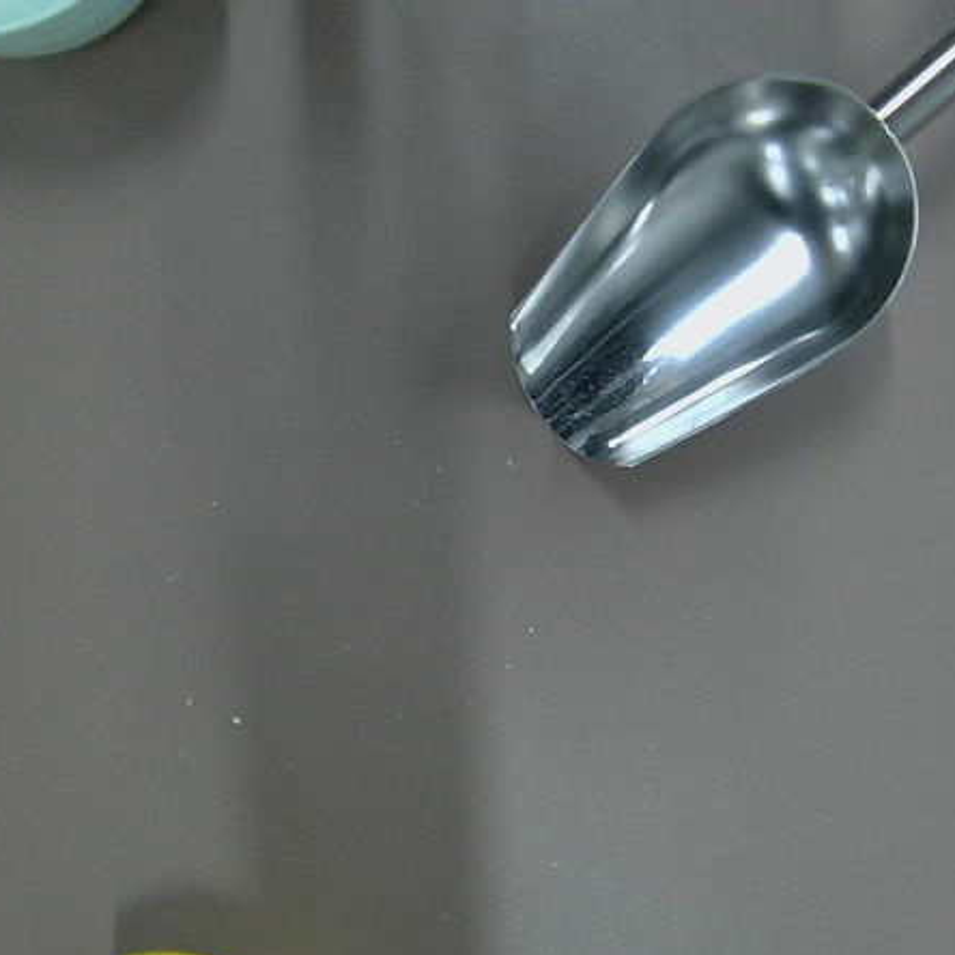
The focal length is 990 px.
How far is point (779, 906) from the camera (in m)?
0.361
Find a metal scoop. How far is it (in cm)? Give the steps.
Location: (749, 241)
Edges: (696, 101), (890, 296)
Size in pixels = √((890 − 696)² + (296 − 101)²) = 275 px
True size ≈ 9.1 cm
Distance = focal length × true size ÷ size in pixels = 990 × 9.1 ÷ 275 = 32.8 cm
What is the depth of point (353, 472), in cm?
37.7
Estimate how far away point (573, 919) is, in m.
0.367
